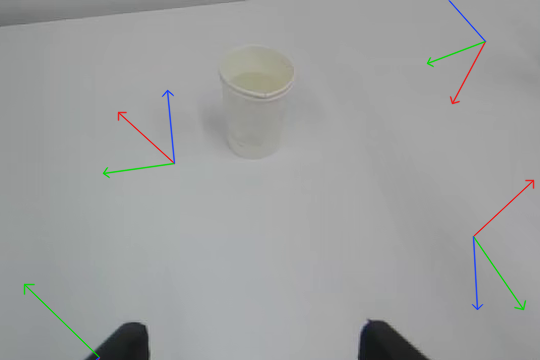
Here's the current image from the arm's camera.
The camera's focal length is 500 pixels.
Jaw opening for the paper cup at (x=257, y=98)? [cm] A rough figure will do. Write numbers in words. Six centimetres.
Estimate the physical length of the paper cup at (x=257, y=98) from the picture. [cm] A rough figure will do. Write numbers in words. Eleven centimetres.
